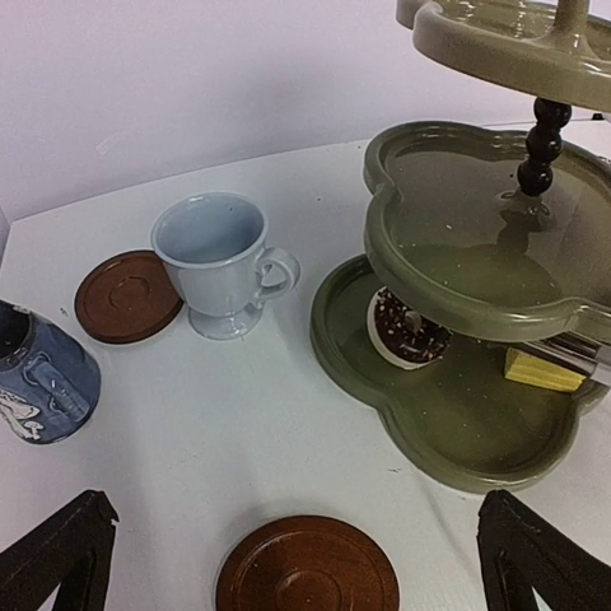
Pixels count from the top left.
[request] Which direction in the camera image, left or right, would you advise sending the gripper so it ends up farther from the mug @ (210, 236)? Answer in JSON.
[reply] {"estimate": "right"}
[request] To reach the mug from the image centre, should the gripper move away from or towards the image's right edge? Answer in JSON.
[reply] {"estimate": "away from"}
